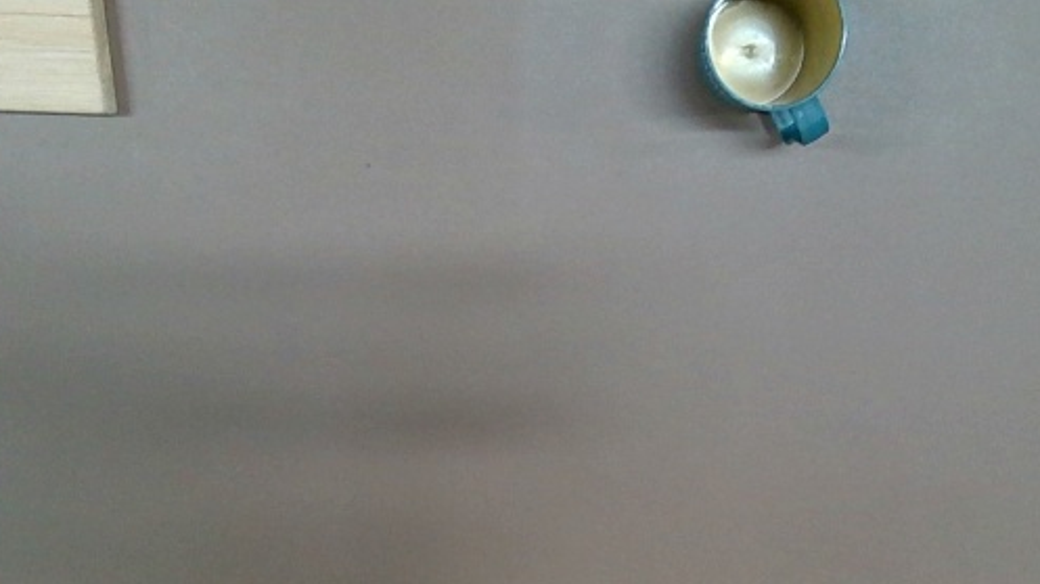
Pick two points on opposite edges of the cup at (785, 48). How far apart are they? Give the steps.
Physical size ≈ 9.4 cm
Endpoints: (704, 33), (838, 59)
Size in the image = √((838 - 704)² + (59 - 33)²) = 136 px
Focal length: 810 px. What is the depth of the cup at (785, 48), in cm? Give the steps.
Depth = focal length × physical size / size in the image = 810 × 9.4 / 136 = 56.0 cm
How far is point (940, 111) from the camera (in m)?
0.557
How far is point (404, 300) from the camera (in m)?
0.621
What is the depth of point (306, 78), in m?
0.574
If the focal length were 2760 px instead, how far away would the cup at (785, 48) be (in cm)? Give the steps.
Depth = focal length × physical size / size in the image = 2760 × 9.4 / 136 = 190.8 cm
